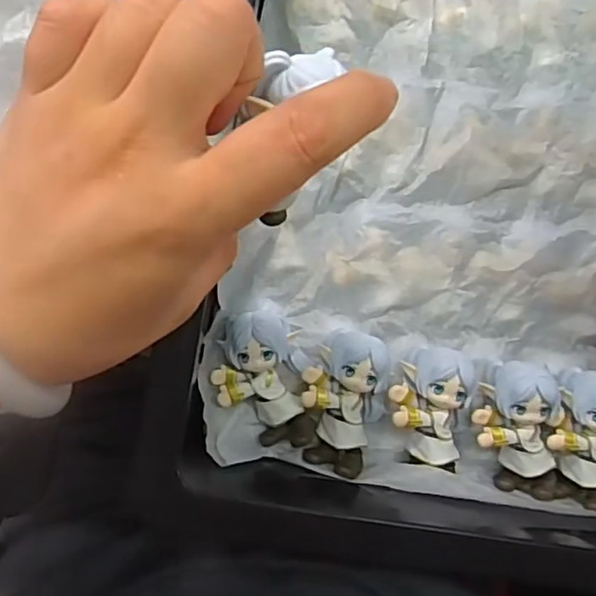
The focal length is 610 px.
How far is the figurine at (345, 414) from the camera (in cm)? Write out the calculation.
Edges: (356, 330), (336, 475)
Physical span ≈ 6.7 cm
Apparent span = sqrt((356 - 336)^2 + (475 - 330)^2) = 146 px
Distance = focal length * physical span / apparent span = 610 * 6.7 / 146 = 28.0 cm
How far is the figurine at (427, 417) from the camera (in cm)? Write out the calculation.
Edges: (431, 346), (432, 467)
Physical span ≈ 5.5 cm
Apparent span = sqrt((432 - 431)^2 + (467 - 346)^2) = 121 px
Distance = focal length * physical span / apparent span = 610 * 5.5 / 121 = 27.7 cm
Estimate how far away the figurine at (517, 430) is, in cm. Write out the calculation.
Edges: (513, 361), (513, 491)
Physical span ≈ 6.0 cm
Apparent span = 491 - 361 = 130 px
Distance = focal length * physical span / apparent span = 610 * 6.0 / 130 = 28.2 cm
